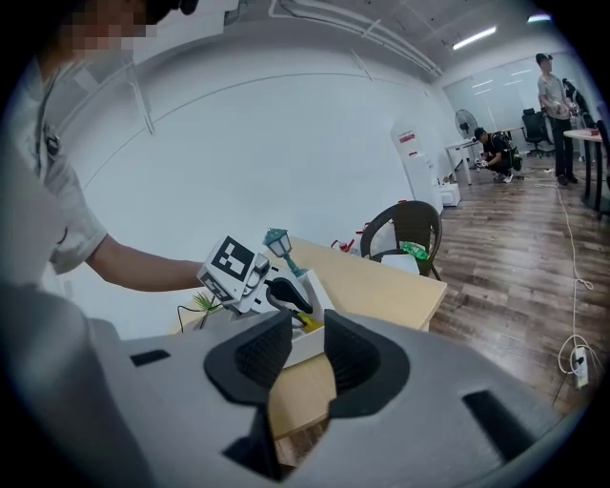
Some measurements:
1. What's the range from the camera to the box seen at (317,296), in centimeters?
It's roughly 24.9 cm from the lens.
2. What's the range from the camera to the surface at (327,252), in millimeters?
Maybe 537 mm.
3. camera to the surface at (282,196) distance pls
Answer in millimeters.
Around 1063 mm.
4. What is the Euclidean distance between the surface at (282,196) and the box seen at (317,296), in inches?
Around 37.2 in.
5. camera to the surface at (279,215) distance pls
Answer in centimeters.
Roughly 106.8 cm.
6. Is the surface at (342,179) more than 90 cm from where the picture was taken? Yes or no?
Yes.
